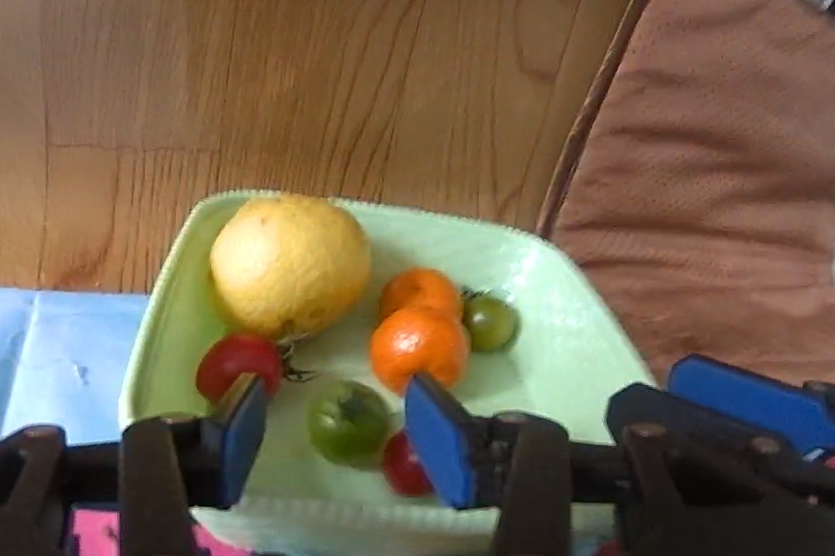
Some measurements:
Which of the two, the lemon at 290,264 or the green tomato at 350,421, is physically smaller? the green tomato
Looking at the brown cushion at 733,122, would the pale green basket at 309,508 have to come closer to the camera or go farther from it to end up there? farther
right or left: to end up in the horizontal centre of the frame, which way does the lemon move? right
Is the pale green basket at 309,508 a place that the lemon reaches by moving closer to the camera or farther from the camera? closer
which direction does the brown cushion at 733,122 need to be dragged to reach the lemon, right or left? left
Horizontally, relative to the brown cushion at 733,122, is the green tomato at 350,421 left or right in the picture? left
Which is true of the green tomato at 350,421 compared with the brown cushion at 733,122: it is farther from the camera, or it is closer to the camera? closer
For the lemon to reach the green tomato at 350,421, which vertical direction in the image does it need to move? down
